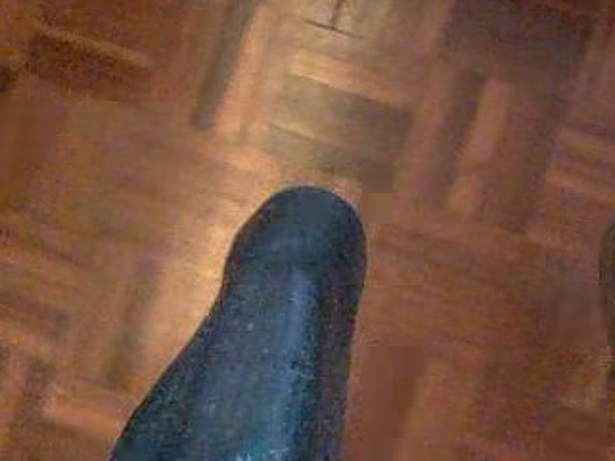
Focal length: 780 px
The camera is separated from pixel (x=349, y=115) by 68.0 centimetres.
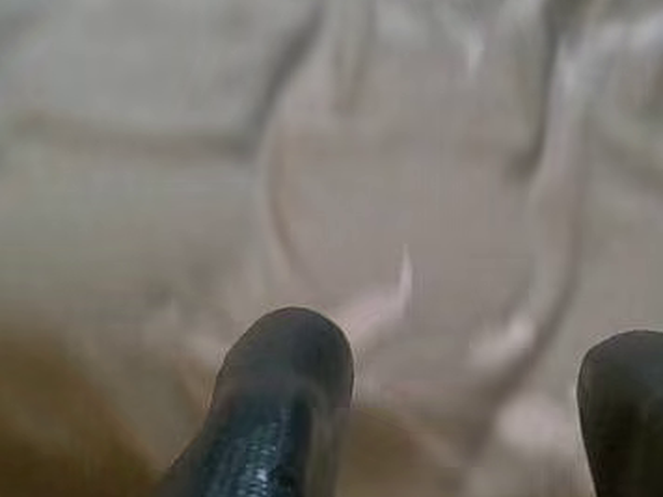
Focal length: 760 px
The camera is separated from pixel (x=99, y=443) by 32.1 centimetres.
